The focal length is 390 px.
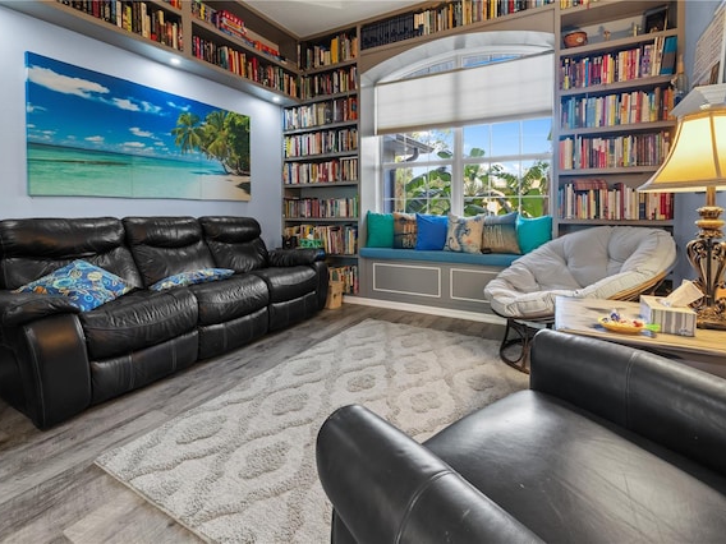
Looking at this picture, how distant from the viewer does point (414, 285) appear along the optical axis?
4013mm

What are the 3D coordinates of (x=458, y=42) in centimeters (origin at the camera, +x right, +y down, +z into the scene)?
(92, -221, 379)

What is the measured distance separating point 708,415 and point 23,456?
2342 mm

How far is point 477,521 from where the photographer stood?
1.64ft

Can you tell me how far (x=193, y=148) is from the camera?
3.66 meters

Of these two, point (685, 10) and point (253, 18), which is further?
point (253, 18)

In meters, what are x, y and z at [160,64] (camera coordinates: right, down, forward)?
(-1.72, -1.77, 3.40)

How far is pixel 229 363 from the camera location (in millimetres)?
2659

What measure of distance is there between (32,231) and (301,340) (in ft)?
6.02

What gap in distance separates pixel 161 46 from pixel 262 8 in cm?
125

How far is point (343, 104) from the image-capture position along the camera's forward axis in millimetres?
4330

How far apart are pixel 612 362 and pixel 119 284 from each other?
271cm

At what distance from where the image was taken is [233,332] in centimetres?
279

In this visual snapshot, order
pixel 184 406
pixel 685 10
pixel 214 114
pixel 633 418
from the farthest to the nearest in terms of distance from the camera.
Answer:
1. pixel 214 114
2. pixel 685 10
3. pixel 184 406
4. pixel 633 418

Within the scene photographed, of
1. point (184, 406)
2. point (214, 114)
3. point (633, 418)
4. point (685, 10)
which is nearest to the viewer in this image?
point (633, 418)

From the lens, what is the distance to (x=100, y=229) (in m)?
2.82

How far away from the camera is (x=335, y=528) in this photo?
0.87m

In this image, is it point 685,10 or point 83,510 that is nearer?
point 83,510

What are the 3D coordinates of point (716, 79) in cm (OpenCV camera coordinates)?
(189, -103, 207)

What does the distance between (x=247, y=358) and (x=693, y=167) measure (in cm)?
256

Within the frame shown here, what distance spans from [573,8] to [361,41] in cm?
199

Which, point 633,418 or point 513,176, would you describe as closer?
point 633,418

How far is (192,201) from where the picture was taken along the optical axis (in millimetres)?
3707
